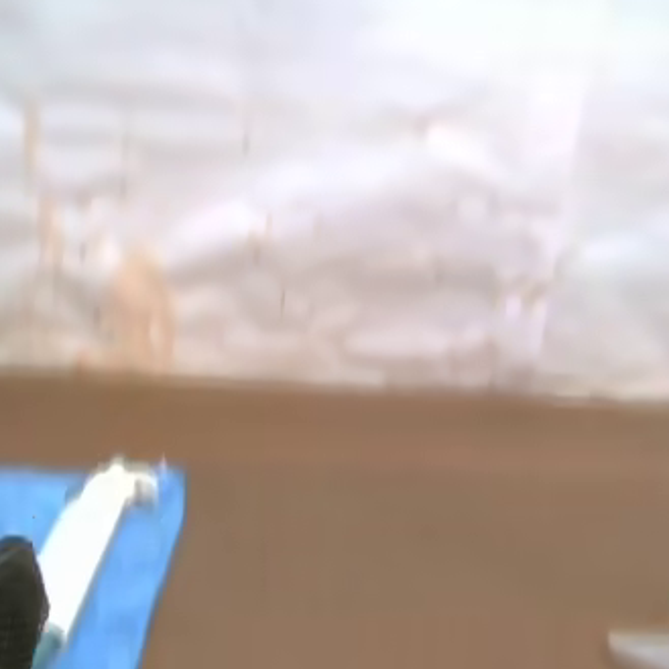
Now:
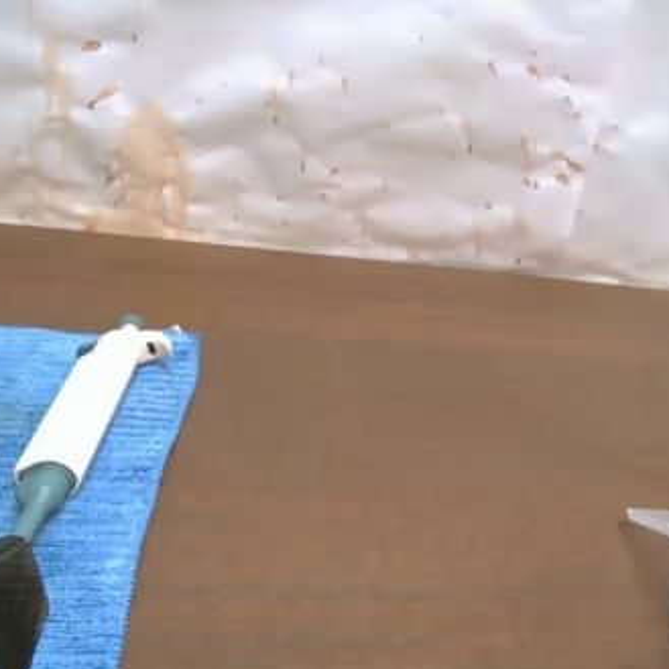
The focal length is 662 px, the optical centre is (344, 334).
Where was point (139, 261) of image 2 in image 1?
[126, 397]
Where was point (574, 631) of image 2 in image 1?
out of view
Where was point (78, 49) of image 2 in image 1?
[71, 205]
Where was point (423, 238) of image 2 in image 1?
[400, 363]
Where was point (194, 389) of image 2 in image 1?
[179, 530]
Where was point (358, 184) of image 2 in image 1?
[336, 314]
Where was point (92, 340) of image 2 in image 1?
[80, 482]
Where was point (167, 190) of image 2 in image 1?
[153, 327]
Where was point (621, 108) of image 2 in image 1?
[576, 236]
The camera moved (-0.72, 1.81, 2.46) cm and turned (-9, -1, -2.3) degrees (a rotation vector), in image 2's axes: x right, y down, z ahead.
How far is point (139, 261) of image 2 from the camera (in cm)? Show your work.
Match in image 1: (126, 397)
Lens distortion: small
With the camera's turn undone = (126, 397) rotated by (9, 1, 2.3) degrees = (139, 284)
Parallax in y = 284 - 261 = 23 px
Pixels from centre = 284 - 334 = -50 px
Depth = (focal length * move down - pixels from centre * move ahead) / parallax = (662 * 1.81 - (-50) * 2.46) / 23 = (1198.22 - (-123)) / 23 = 1321.22 / 23 = 57.4 cm
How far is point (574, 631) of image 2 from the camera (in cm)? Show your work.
Match in image 1: out of view, so can't triangulate
Depth by eye ~ 29.8 cm
